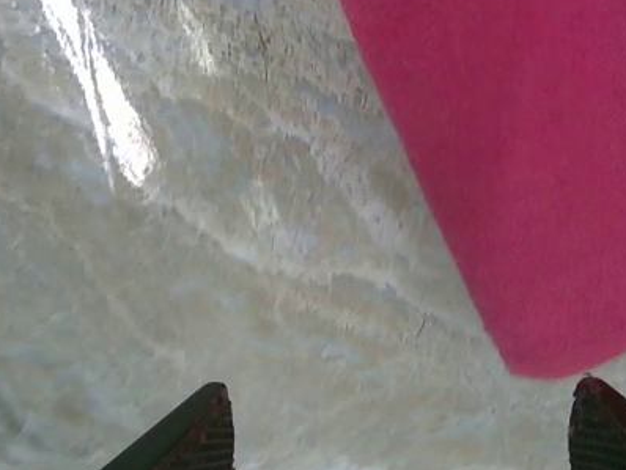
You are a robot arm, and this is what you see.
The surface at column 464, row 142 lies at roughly 118 mm from the camera.
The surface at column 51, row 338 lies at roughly 164 mm from the camera.
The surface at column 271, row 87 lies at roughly 125 mm from the camera.
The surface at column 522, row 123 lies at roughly 115 mm from the camera.
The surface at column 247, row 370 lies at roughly 169 mm from the camera.
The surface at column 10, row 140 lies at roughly 134 mm from the camera.
